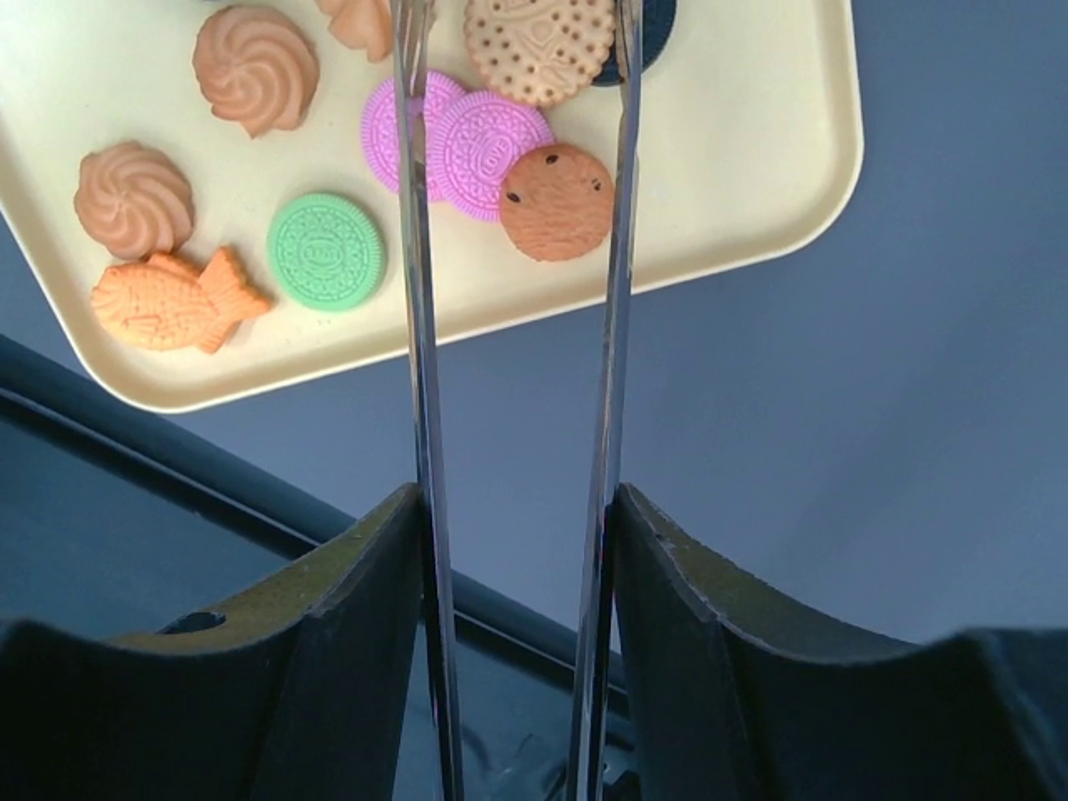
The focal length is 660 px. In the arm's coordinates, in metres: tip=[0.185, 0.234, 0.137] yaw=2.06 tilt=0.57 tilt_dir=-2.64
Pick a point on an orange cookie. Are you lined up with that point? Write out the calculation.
Orange cookie: at (157, 304)
Where the gripper would land: (524, 363)
Error right in the picture: about -0.137 m
Error up in the picture: about 0.026 m
Picture right, in the arm's axes = (cos(yaw), sin(yaw)) = (cos(2.06), sin(2.06)) = (-0.470, 0.883)
Picture up, in the arm's axes = (-sin(yaw), cos(yaw)) = (-0.883, -0.470)
Move = error right * picture right + error up * picture up = -0.137 * (-0.470, 0.883) + 0.026 * (-0.883, -0.470) = (0.041, -0.133) m
Target = tip + move = (0.185, 0.234) + (0.041, -0.133) = (0.226, 0.101) m
Length of the move = sqrt(0.041^2 + (-0.133)^2) = 0.139 m
Lined up (within 0.02 m)? 0.139 >= 0.02, so no
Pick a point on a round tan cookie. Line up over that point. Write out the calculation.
Round tan cookie: at (558, 192)
Where the gripper would land: (524, 363)
Error right in the picture: about 0.012 m
Error up in the picture: about 0.066 m
Picture right, in the arm's axes = (cos(yaw), sin(yaw)) = (cos(2.06), sin(2.06)) = (-0.470, 0.883)
Picture up, in the arm's axes = (-sin(yaw), cos(yaw)) = (-0.883, -0.470)
Move = error right * picture right + error up * picture up = 0.012 * (-0.470, 0.883) + 0.066 * (-0.883, -0.470) = (-0.064, -0.020) m
Target = tip + move = (0.185, 0.234) + (-0.064, -0.020) = (0.121, 0.214) m
Length of the move = sqrt((-0.064)^2 + (-0.020)^2) = 0.067 m
Lined up to begin with (within 0.02 m)? 0.067 >= 0.02, so no
